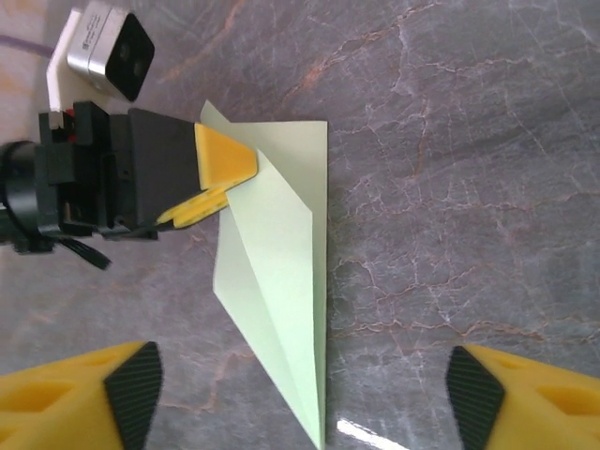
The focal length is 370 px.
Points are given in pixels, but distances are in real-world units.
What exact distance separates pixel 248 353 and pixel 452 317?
0.13 m

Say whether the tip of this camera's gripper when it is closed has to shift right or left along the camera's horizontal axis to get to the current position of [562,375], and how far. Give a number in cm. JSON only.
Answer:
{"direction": "right", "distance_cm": 5.1}

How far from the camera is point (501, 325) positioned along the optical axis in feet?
0.53

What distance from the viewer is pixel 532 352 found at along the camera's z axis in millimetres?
152

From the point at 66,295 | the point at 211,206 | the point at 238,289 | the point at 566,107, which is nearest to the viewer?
the point at 566,107

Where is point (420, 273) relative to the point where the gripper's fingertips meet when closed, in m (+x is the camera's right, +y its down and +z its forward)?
(0.058, -0.009, 0.090)

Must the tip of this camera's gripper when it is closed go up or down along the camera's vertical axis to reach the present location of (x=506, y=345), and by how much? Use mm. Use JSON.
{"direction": "down", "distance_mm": 18}

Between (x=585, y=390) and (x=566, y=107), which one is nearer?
(x=585, y=390)

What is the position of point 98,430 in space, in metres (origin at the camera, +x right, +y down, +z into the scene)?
(-0.039, 0.040, 0.069)

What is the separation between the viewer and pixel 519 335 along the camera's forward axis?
0.510ft

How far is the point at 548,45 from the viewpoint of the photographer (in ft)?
0.53

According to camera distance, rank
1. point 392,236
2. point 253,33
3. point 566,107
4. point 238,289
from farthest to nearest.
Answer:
1. point 253,33
2. point 238,289
3. point 392,236
4. point 566,107

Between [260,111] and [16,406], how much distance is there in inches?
9.01

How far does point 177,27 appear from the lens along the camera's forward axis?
34.5cm

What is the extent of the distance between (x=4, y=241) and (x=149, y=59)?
138 millimetres

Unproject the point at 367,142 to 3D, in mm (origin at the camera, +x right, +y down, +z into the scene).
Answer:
(37, -45, 210)

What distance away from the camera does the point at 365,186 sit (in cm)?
20.8

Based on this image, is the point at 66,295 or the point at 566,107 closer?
the point at 566,107

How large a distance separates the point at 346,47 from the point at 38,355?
48.0 centimetres

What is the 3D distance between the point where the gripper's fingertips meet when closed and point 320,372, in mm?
117

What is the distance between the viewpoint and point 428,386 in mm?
174

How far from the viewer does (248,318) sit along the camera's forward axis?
245 mm

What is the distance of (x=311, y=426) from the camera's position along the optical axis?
7.81 inches

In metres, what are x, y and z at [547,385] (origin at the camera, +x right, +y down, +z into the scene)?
(0.047, 0.032, 0.070)

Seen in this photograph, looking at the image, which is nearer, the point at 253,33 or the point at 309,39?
the point at 309,39

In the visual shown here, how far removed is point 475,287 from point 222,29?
27.6 centimetres

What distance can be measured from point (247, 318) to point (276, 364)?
3.7cm
